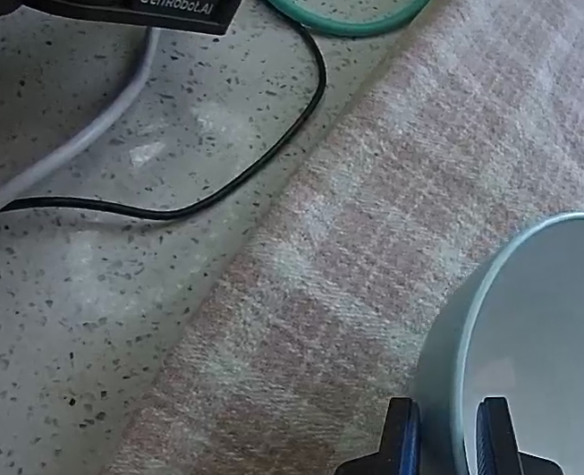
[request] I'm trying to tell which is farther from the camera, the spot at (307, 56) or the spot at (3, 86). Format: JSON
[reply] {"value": "spot at (307, 56)"}
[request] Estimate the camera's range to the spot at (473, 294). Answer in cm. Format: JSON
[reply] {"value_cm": 11.7}
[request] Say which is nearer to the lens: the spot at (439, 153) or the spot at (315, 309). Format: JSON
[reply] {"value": "spot at (315, 309)"}
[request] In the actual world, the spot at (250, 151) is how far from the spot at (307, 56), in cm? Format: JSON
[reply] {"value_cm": 5.9}
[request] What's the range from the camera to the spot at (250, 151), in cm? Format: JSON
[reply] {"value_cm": 22.4}
